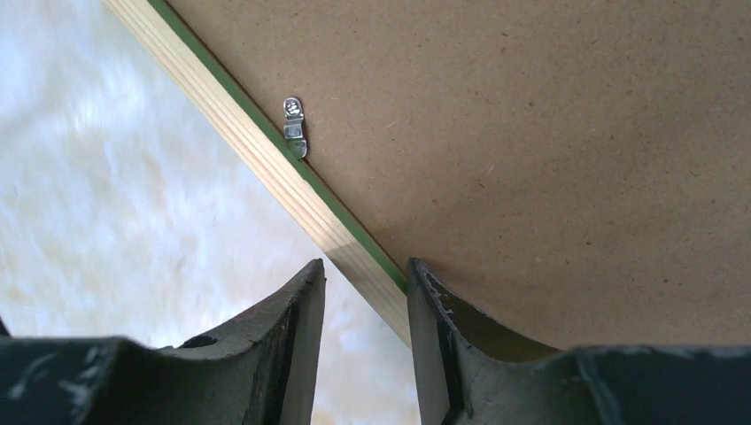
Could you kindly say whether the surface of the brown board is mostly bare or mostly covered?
The surface of the brown board is mostly bare.
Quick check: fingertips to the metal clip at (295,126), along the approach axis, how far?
~4.2 centimetres
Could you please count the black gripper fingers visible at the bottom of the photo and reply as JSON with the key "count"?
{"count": 2}
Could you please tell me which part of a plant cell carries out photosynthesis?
The chloroplast
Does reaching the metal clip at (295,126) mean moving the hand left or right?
left
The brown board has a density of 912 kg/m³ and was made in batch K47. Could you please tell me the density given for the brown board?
912 kg/m³
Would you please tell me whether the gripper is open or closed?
It is open
